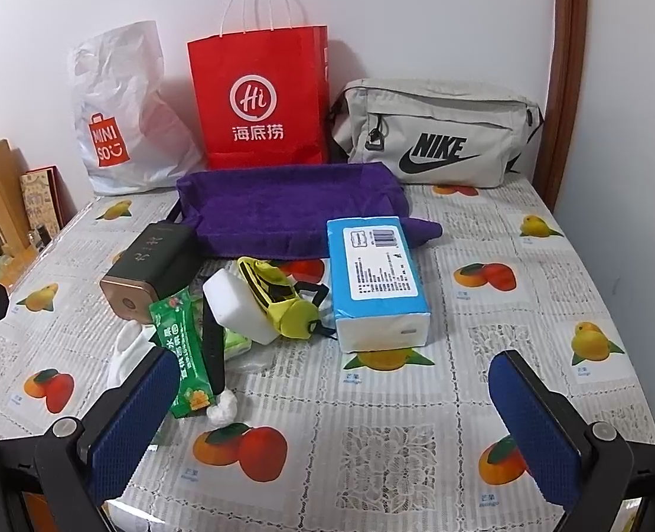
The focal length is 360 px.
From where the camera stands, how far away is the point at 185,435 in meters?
0.287

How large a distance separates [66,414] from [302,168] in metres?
0.516

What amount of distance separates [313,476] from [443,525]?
111 millimetres

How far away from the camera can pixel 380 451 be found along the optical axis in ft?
0.894

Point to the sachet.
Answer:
(186, 355)

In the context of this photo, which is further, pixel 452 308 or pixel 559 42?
pixel 559 42

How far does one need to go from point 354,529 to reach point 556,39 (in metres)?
0.857

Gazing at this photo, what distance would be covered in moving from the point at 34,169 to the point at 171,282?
86.5 cm

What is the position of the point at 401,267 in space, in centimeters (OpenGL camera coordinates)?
(7.6, -0.2, -36.6)

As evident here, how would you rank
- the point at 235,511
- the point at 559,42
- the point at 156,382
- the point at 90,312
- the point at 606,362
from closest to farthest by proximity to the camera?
1. the point at 156,382
2. the point at 235,511
3. the point at 606,362
4. the point at 90,312
5. the point at 559,42

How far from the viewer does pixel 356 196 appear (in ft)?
1.895

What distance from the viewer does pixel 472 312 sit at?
1.265 feet

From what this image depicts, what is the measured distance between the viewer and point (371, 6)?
554mm

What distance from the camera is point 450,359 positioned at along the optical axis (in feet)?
1.117

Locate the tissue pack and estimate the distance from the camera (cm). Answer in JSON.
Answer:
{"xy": [378, 281], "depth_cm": 35.2}

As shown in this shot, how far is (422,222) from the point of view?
0.460 m

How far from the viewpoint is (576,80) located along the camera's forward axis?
1.766ft

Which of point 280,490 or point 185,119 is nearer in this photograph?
point 280,490

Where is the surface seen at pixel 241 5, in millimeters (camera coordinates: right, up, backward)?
(-172, 503, -559)
